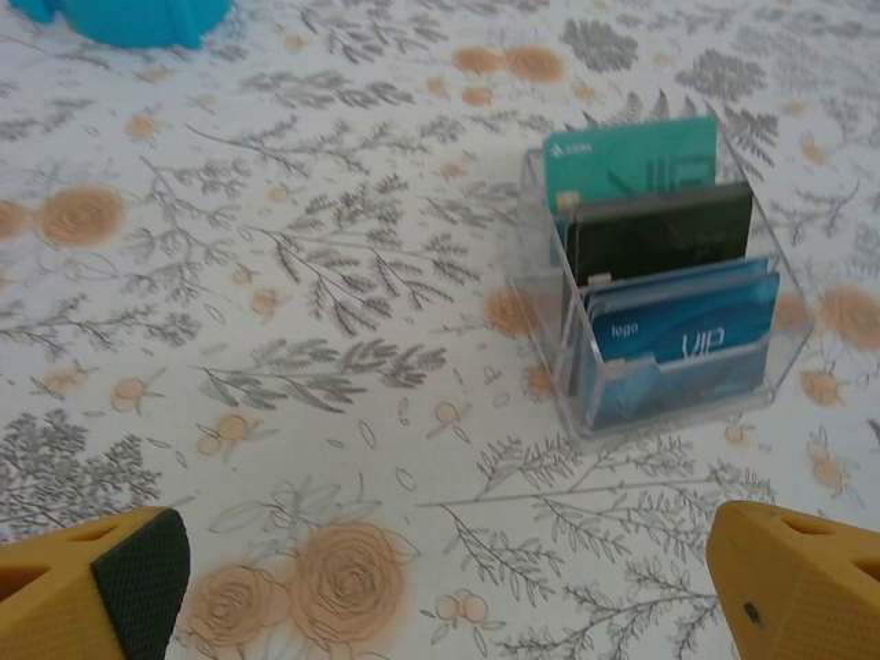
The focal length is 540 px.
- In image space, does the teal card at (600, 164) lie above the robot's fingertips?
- Yes.
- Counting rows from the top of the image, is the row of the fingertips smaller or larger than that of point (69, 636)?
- The row number is smaller for the fingertips.
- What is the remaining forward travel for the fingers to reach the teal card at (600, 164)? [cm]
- Roughly 17.4 cm.
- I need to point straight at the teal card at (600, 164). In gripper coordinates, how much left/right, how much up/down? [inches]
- It's 2.7 in right and 1.4 in up in the gripper's frame.
